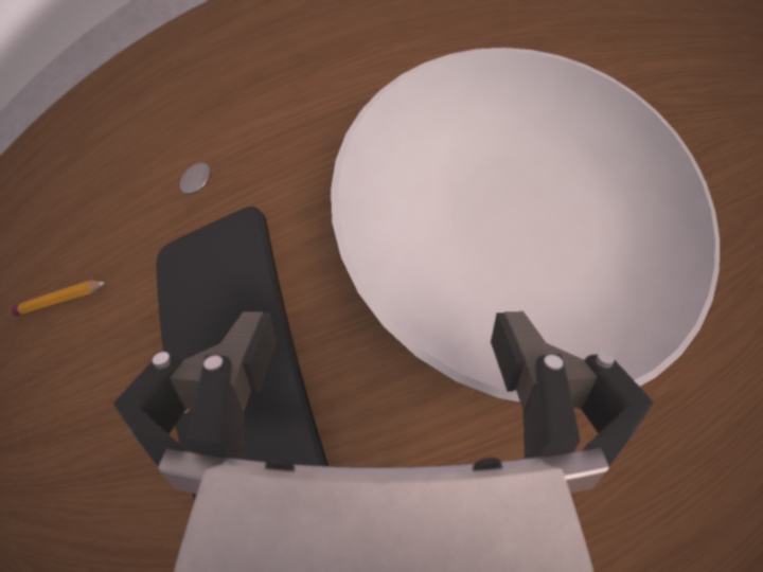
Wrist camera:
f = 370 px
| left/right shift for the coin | 0.126 m left. |
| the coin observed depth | 0.221 m. |
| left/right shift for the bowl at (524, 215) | 0.072 m right. |
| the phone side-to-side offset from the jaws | 0.092 m left. |
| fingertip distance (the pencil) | 0.262 m. |
